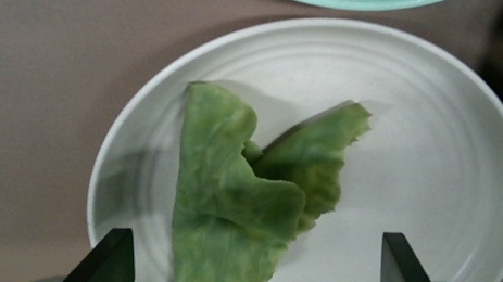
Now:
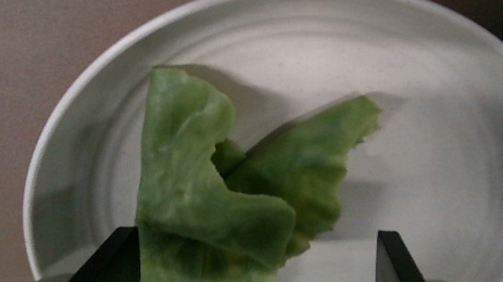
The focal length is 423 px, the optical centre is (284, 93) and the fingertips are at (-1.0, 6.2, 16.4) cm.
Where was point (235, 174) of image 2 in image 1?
[256, 166]
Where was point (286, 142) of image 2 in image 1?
[295, 141]
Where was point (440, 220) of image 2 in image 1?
[420, 204]
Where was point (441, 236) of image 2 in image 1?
[422, 218]
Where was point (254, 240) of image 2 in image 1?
[272, 218]
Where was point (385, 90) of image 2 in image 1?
[373, 98]
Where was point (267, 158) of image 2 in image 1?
[280, 154]
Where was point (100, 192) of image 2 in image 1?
[143, 183]
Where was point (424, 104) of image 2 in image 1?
[405, 109]
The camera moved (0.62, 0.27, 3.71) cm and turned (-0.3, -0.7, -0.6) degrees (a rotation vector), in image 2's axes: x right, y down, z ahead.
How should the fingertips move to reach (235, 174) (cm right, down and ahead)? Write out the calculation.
In image 1: (256, 166)
Lens distortion: small
Corrected for the turn = (256, 166) rotated by (0.3, 0.7, 0.6) degrees = (260, 163)
Disparity in x = 260 - 235 = 25 px
Pixels from centre = 260 - 284 = -24 px
Depth = (focal length * move right - pixels from centre * move ahead) / disparity = (423 * 0.62 - (-24) * 3.71) / 25 = (262.26 - (-89.04)) / 25 = 351.3 / 25 = 14.1 cm
Right of the camera = (x - centre x) * depth / focal length = (235 - 284) * 14.1 / 423 = -1.6 cm
Down from the camera = (y - centre y) * depth / focal length = (174 - 93) * 14.1 / 423 = 2.7 cm
Offset = (right, down, depth) - fingertips = (-1.6, 2.7, 14.1) - (-1.0, 6.2, 16.4) = (-0.6, -3.5, -2.3) cm
Between the fingers? no
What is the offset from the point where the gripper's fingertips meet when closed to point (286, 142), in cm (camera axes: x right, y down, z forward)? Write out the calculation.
In image 1: (295, 141)
Lens distortion: small
Corrected for the turn = (295, 141) rotated by (0.3, 0.7, 0.6) degrees = (300, 139)
Disparity in x = 300 - 286 = 14 px
Pixels from centre = 300 - 284 = 16 px
Depth = (focal length * move right - pixels from centre * move ahead) / disparity = (423 * 0.62 - 16 * 3.71) / 14 = (262.26 - 59.36) / 14 = 202.9 / 14 = 14.5 cm
Right of the camera = (x - centre x) * depth / focal length = (286 - 284) * 14.5 / 423 = 0.1 cm
Down from the camera = (y - centre y) * depth / focal length = (142 - 93) * 14.5 / 423 = 1.7 cm
Offset = (right, down, depth) - fingertips = (0.1, 1.7, 14.5) - (-1.0, 6.2, 16.4) = (1.1, -4.5, -1.9) cm
Between the fingers? no
